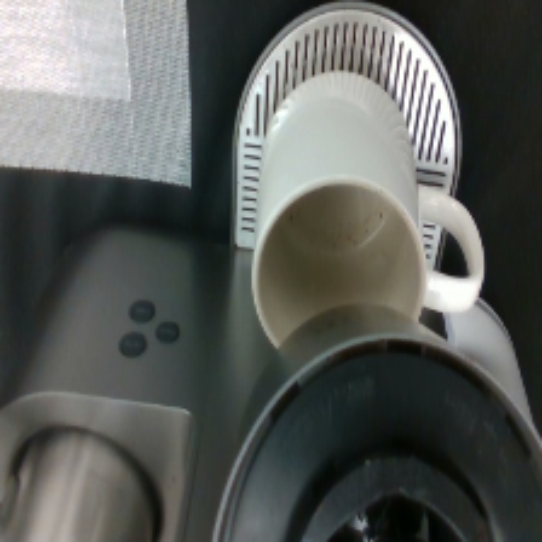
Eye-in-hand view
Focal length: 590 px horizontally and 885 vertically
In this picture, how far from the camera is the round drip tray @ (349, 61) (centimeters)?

about 36.8 centimetres

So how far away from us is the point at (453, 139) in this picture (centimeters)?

about 38.6 centimetres

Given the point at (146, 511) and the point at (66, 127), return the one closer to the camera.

the point at (146, 511)

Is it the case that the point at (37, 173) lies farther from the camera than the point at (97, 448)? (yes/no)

yes

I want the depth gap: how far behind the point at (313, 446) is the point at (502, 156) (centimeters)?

about 24.2 centimetres

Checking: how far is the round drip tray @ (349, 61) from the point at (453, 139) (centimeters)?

about 7.7 centimetres

